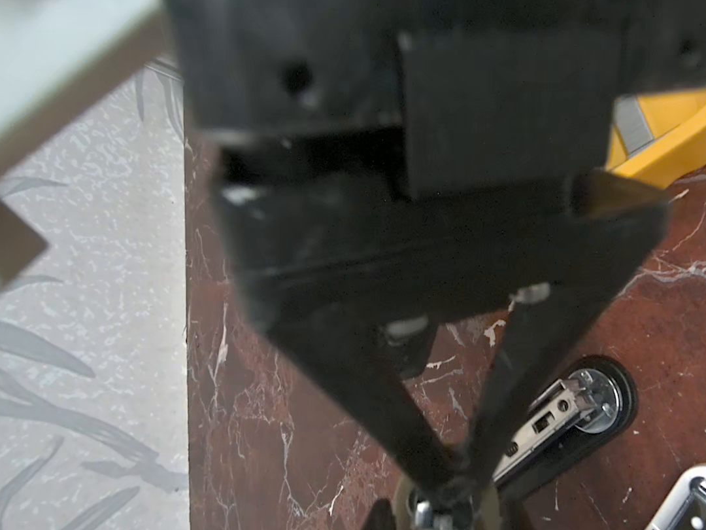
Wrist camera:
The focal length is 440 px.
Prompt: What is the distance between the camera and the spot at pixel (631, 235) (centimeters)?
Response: It's about 6.3 cm away.

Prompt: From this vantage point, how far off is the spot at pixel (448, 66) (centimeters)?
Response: Depth: 4.4 cm.

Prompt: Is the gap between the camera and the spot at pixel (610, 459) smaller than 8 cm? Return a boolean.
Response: False

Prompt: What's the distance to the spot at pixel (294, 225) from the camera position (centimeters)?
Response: About 5.4 cm from the camera.

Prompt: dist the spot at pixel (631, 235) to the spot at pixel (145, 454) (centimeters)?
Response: I get 64.9 cm.

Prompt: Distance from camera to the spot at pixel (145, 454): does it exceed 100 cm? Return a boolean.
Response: False

